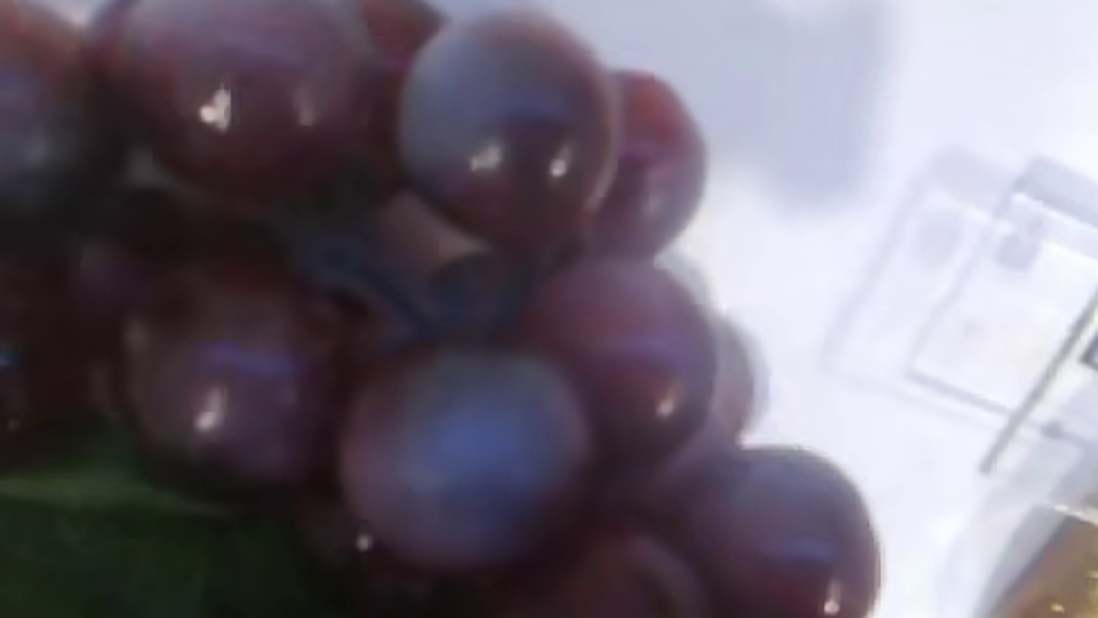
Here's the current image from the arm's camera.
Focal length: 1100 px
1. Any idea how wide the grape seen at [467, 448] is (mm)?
19 mm
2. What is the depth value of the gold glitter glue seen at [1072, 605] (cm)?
14.9 cm
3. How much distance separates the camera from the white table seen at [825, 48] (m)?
0.121 m
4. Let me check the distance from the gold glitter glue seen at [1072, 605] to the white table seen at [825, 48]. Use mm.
83 mm
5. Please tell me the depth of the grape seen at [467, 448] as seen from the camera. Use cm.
8.2 cm
